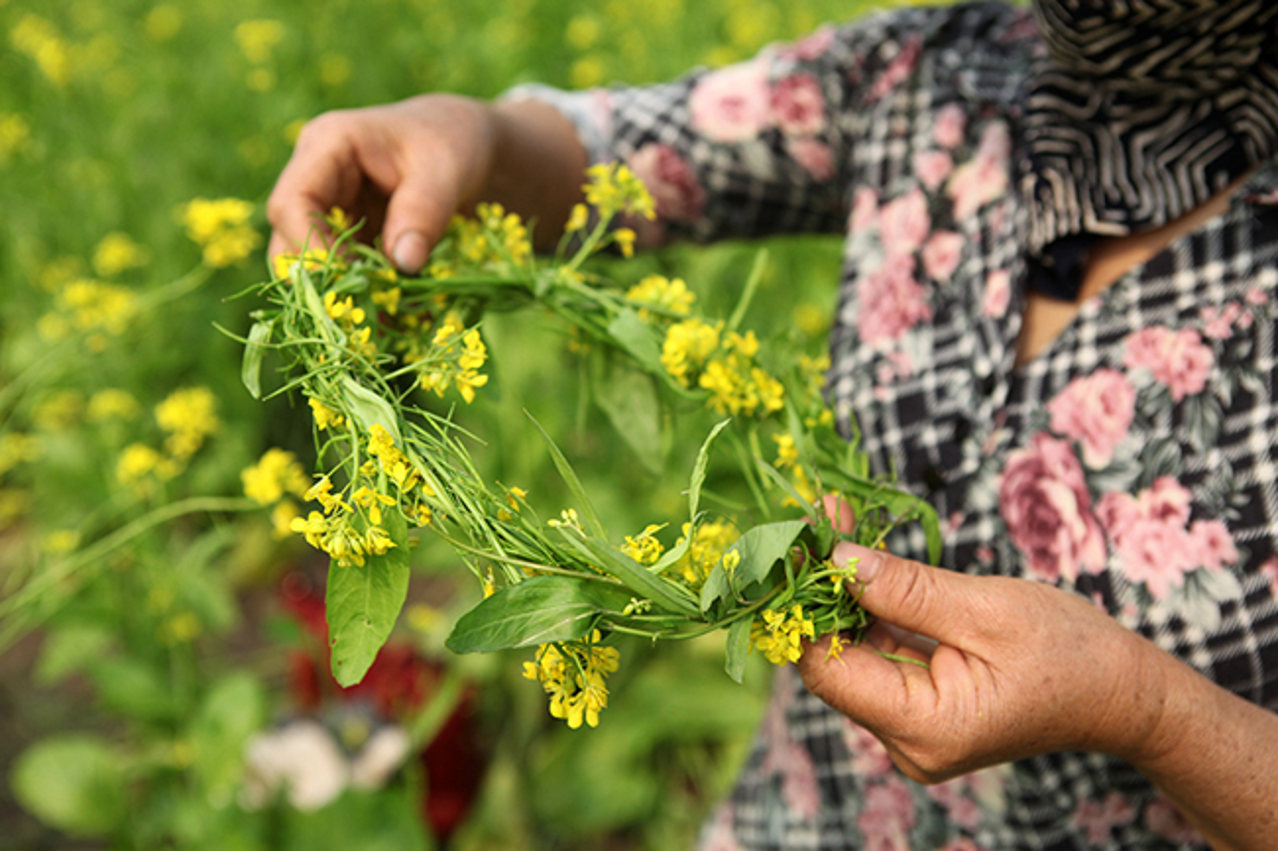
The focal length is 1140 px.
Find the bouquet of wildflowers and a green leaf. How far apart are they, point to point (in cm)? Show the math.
Bouquet of wildflowers: pixel (492, 523), depth ≈ 41.7 cm
Green leaf: pixel (535, 614), depth ≈ 39.6 cm
Gap across the image ≈ 3.5 cm
Depth gap = 41.7 - 39.6 = 2.1 cm
Distance = sqrt(gap across the image^2 + depth gap^2) = sqrt(3.5^2 + 2.1^2) = 4.1 cm
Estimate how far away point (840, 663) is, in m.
0.459
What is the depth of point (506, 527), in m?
0.417
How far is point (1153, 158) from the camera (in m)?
0.602
